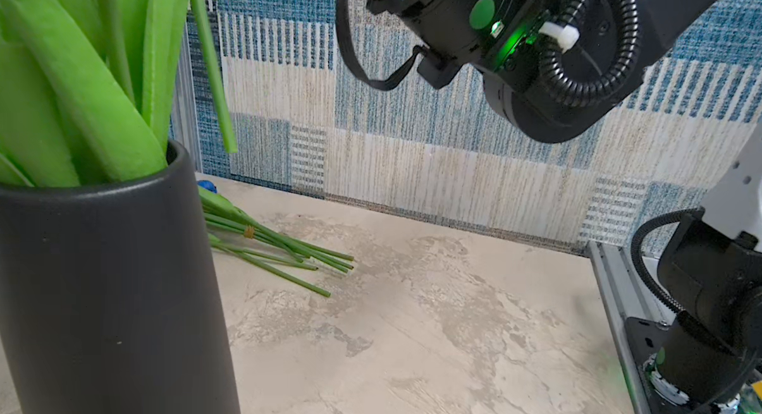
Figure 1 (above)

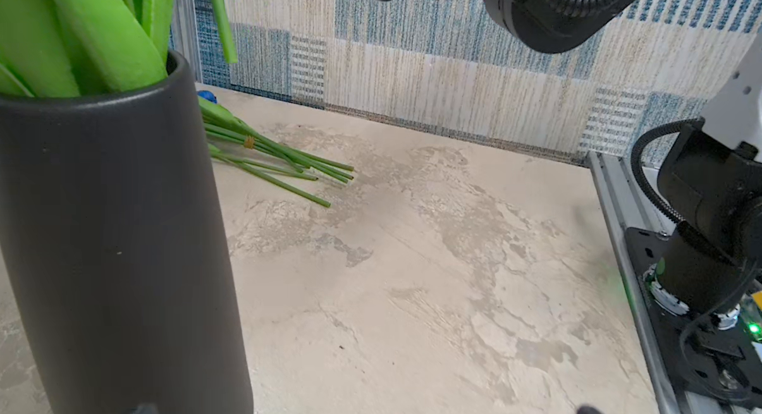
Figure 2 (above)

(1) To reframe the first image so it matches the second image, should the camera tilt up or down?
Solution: down
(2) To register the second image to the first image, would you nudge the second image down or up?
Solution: down
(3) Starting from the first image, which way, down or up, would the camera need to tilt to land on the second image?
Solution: down
